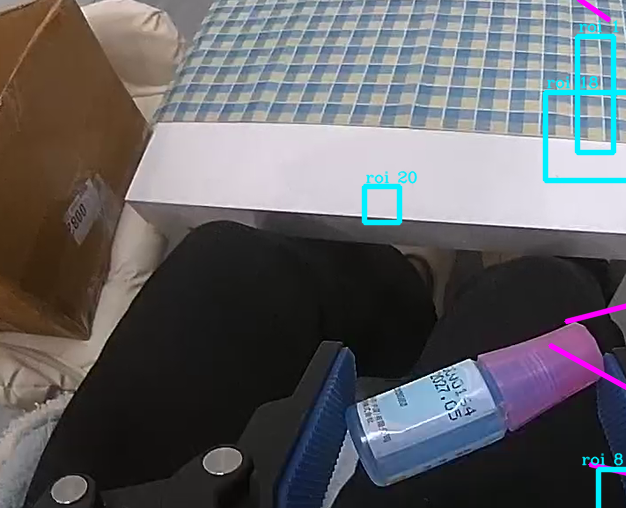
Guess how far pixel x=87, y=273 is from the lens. 53.0 centimetres
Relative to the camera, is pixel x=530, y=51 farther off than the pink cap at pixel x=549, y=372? Yes
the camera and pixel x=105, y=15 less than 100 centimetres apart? Yes
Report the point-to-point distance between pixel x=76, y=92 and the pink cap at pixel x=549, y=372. 52.0 centimetres
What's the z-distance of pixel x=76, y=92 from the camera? 49.4 centimetres
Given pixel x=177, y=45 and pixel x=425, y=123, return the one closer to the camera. Pixel x=425, y=123
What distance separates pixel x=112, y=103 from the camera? 55.6 centimetres
